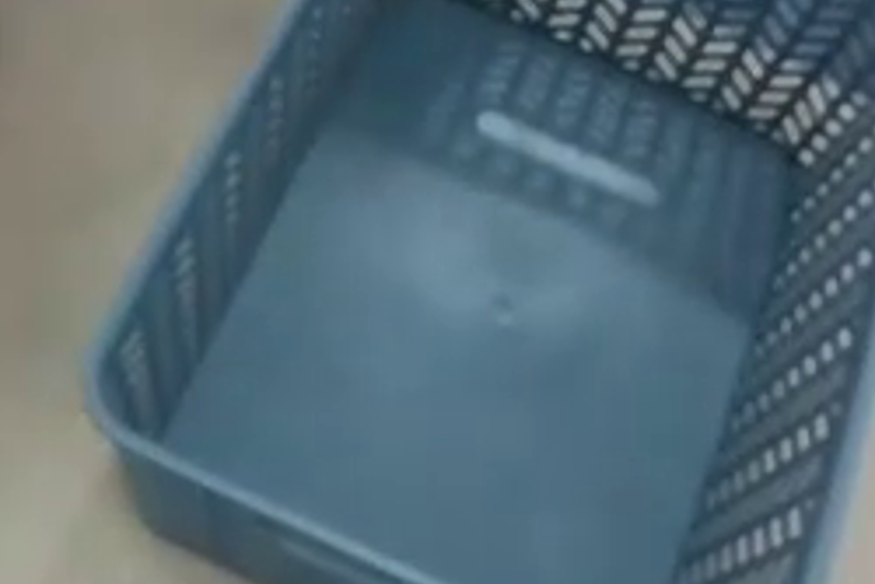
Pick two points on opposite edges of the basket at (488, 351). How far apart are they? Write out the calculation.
Actual size ~ 22.3 cm
Edges: (232, 114), (869, 403)
Size in pixels = sqrt((869 - 232)**2 + (403 - 114)**2) = 699 px
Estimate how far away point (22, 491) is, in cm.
47.0
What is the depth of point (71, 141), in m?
0.52
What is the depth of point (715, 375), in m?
0.50
